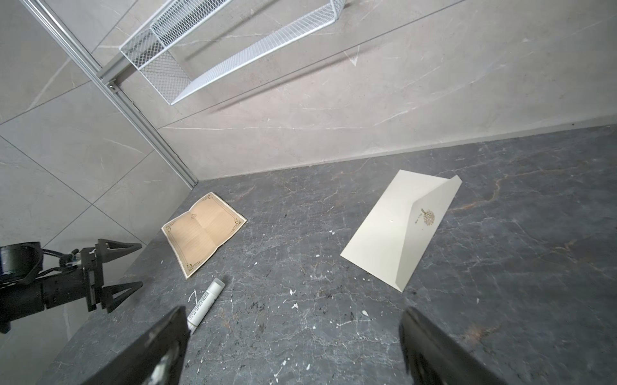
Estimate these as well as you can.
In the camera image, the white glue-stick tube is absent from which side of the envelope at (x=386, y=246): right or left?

Right

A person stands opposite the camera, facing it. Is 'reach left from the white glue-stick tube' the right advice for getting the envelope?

Yes

